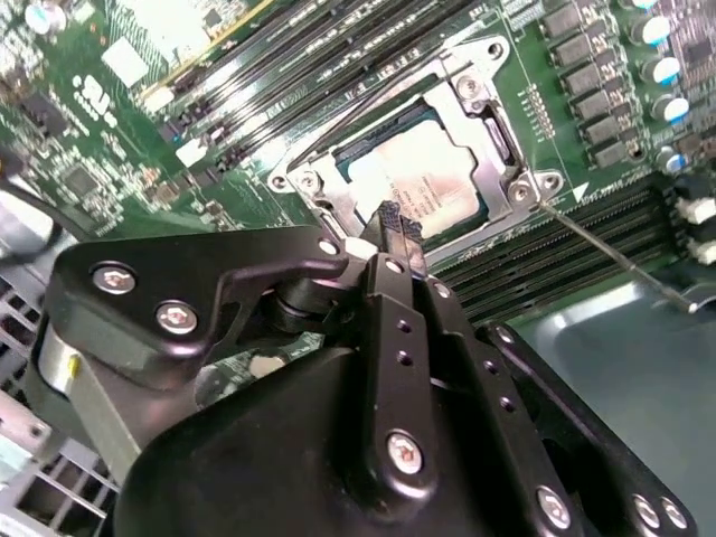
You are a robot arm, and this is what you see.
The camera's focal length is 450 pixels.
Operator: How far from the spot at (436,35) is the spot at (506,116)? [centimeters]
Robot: 3.8 centimeters
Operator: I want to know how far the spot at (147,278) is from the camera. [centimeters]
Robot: 7.4 centimeters
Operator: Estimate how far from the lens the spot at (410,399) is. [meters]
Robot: 0.072 meters
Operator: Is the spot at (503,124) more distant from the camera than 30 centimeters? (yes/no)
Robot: no
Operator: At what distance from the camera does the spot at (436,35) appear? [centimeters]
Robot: 15.0 centimeters
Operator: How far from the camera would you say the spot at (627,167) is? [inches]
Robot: 6.7 inches
